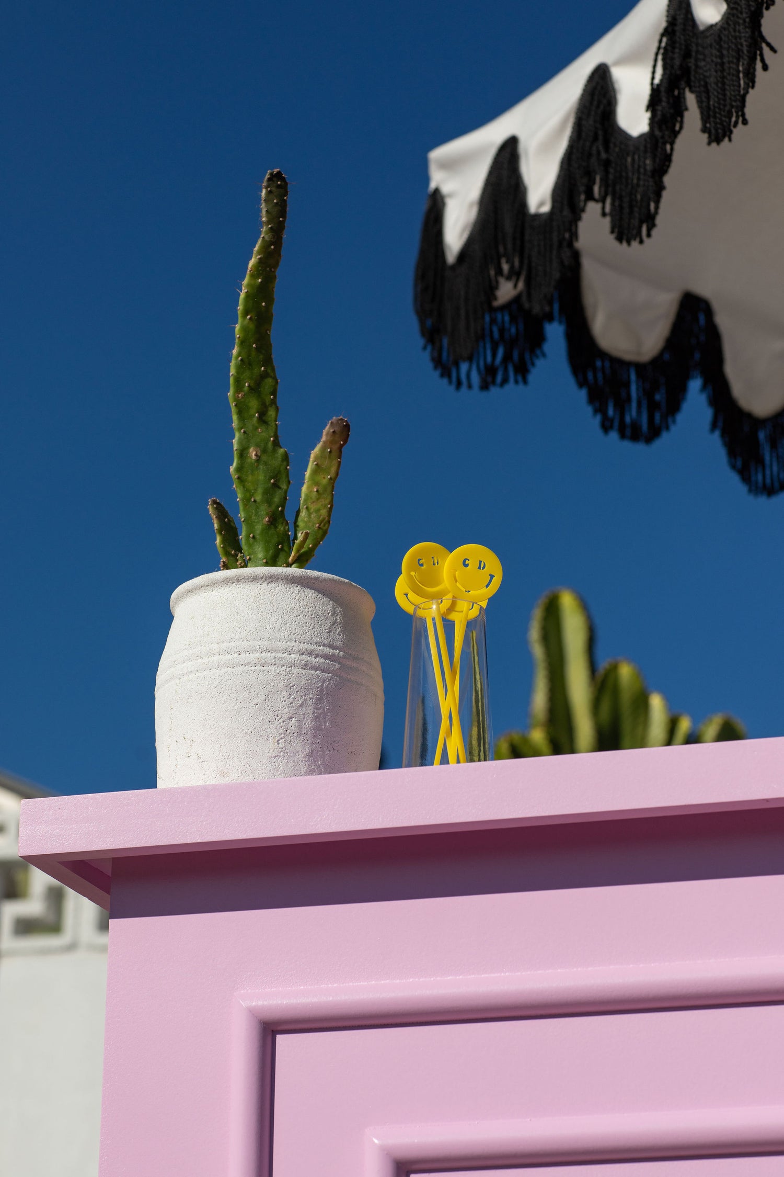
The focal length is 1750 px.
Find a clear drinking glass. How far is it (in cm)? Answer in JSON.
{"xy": [447, 688], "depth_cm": 136.3}
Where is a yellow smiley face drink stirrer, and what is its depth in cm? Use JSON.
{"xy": [454, 604], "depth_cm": 138.3}
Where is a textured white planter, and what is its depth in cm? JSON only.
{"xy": [268, 679], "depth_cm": 129.5}
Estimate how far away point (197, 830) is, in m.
1.192
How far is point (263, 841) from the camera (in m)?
1.189
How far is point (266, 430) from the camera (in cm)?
148.7
